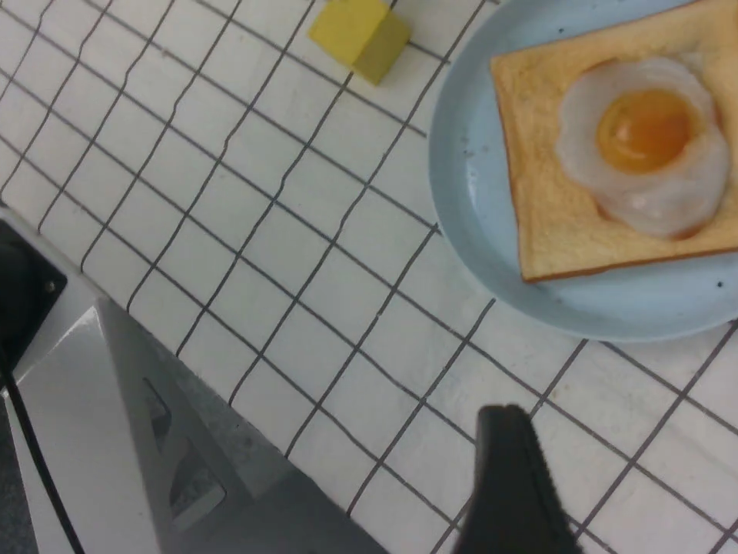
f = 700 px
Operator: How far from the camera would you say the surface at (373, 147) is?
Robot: 0.405 m
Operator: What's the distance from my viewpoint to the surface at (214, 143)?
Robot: 0.453 m
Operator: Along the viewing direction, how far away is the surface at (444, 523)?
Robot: 0.359 m
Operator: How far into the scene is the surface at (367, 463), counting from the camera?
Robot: 0.380 m
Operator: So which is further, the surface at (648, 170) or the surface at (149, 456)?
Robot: the surface at (149, 456)
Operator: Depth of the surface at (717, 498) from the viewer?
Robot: 0.312 m
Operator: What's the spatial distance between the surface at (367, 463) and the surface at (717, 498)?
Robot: 0.171 m
